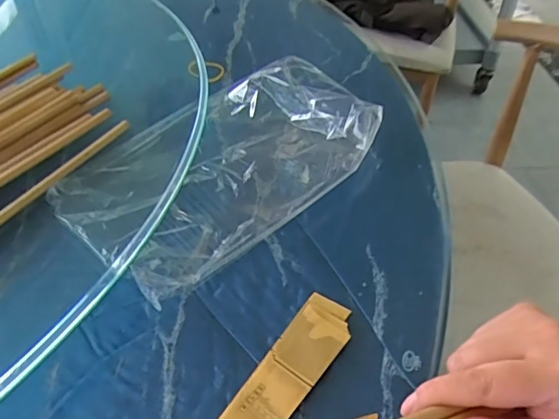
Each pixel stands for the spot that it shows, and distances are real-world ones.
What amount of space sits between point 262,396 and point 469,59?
1.828 meters

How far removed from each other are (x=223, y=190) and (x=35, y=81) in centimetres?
22.5

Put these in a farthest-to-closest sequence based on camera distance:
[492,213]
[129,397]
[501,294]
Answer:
[492,213], [501,294], [129,397]

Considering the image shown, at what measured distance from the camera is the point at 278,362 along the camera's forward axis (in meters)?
0.324

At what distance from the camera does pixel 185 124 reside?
491mm

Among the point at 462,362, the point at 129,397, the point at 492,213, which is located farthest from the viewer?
the point at 492,213

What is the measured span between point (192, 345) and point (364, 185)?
0.217 metres

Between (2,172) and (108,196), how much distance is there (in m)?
0.089

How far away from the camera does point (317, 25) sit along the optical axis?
0.695 metres

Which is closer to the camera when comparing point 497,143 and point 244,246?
point 244,246

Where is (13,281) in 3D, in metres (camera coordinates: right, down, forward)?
(-0.200, 0.054, 0.376)

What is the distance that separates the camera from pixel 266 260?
1.295ft

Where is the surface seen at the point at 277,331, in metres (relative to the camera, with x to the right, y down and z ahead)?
(-0.002, 0.085, 0.349)

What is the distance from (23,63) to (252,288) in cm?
36.7

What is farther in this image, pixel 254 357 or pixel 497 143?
pixel 497 143

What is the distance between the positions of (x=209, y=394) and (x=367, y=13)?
1307 millimetres

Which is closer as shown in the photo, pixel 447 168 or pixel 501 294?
pixel 501 294

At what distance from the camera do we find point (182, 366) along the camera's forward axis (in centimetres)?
33.2

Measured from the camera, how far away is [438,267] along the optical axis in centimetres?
38.6

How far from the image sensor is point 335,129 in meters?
0.465

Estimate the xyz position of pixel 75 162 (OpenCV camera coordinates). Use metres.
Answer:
(-0.172, -0.040, 0.422)

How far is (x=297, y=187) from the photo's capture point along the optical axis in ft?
1.482

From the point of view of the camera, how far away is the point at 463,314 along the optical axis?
72.3 centimetres
